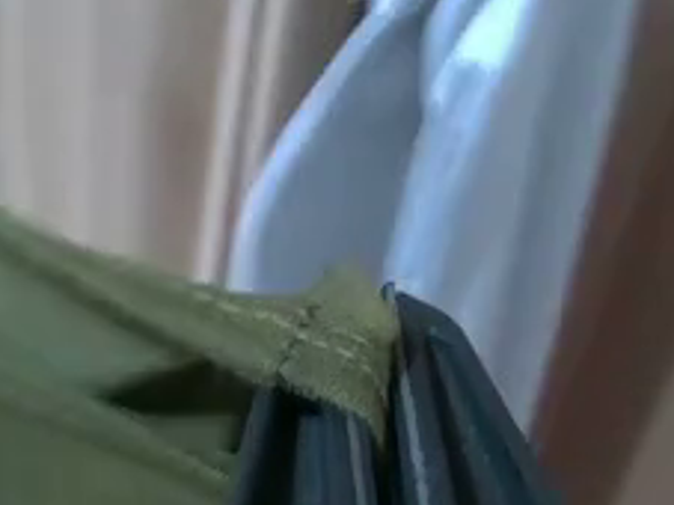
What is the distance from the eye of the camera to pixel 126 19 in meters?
0.75

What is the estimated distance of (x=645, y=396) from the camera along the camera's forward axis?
55.5 centimetres

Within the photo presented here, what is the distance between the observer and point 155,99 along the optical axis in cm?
75.2

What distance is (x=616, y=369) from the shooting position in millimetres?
569

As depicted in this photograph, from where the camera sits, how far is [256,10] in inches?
25.71

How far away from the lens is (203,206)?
2.535 feet

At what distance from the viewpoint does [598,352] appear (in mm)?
573
